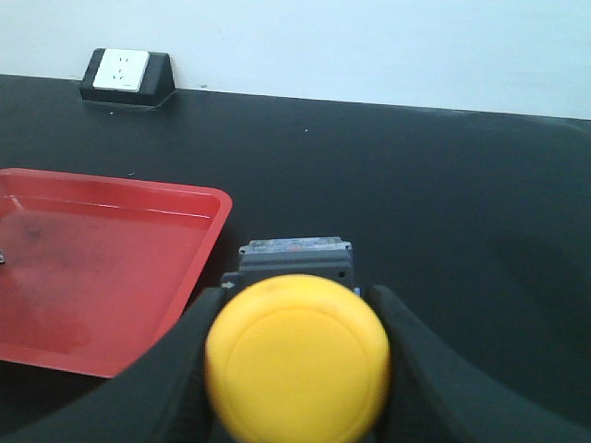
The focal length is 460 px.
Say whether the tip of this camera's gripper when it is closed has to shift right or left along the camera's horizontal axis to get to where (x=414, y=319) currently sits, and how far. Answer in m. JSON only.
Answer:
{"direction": "right", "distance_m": 0.025}

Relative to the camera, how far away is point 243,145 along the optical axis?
71.9cm

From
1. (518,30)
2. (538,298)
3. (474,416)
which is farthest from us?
(518,30)

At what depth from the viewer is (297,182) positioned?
63.4 cm

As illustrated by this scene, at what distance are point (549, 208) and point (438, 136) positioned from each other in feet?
0.70

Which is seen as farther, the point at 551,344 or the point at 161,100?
the point at 161,100

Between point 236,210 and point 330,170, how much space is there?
0.524ft

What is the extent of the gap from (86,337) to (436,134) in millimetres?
585

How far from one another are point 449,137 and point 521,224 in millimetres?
225

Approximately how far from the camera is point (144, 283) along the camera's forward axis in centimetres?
47.4

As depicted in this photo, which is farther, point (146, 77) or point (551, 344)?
point (146, 77)

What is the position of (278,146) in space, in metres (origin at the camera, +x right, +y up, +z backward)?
(-0.023, 0.096, -0.716)

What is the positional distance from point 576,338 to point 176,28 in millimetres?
765

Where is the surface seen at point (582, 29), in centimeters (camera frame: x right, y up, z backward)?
(45.0, 27.6, -71.3)

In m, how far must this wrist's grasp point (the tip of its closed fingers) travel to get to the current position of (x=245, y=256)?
0.03

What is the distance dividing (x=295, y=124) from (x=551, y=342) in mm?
501

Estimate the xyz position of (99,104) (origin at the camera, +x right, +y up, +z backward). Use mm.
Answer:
(-353, 187, -837)

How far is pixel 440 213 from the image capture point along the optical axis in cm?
57.8

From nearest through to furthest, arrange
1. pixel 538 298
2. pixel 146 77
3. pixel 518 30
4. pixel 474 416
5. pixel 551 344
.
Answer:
pixel 474 416, pixel 551 344, pixel 538 298, pixel 518 30, pixel 146 77

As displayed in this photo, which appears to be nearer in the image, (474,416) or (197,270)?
(474,416)

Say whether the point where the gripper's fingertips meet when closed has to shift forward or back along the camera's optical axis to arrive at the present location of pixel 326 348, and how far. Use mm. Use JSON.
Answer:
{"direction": "back", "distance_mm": 34}

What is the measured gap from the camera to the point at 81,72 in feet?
3.03

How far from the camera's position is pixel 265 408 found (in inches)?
2.63

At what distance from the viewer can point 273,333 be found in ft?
0.29

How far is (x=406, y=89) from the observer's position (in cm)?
81.7

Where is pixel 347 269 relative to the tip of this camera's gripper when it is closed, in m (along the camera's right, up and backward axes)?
(0.015, 0.012, -0.009)

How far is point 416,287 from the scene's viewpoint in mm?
477
